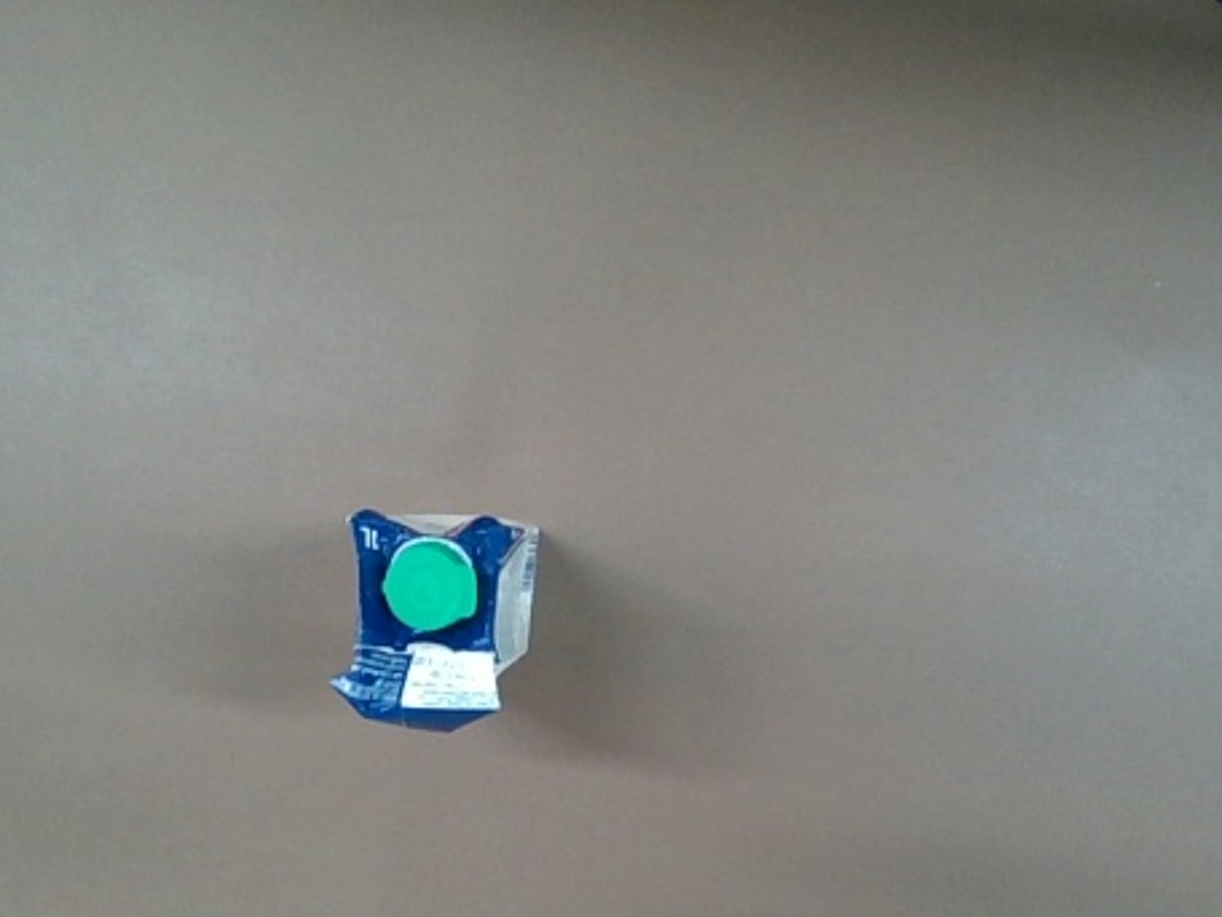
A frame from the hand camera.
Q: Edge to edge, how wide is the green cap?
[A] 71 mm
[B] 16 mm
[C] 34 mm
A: C
